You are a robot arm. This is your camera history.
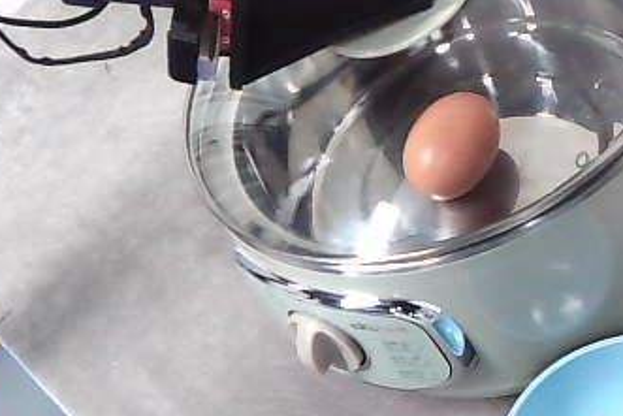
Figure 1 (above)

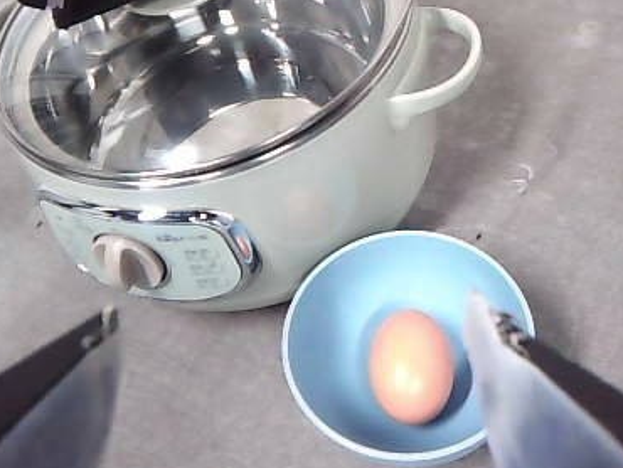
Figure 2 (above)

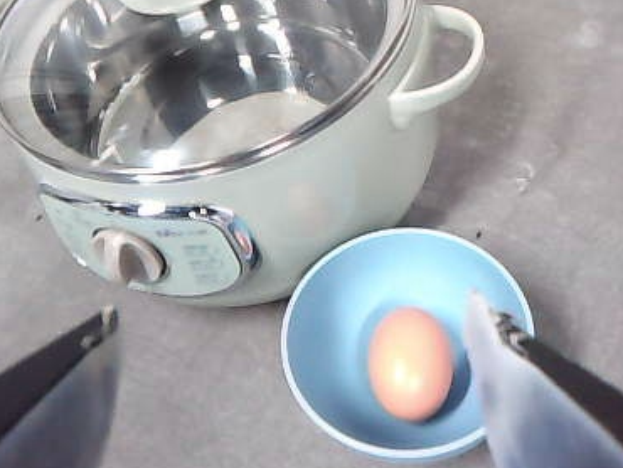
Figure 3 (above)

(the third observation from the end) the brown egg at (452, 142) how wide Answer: 4.5 cm
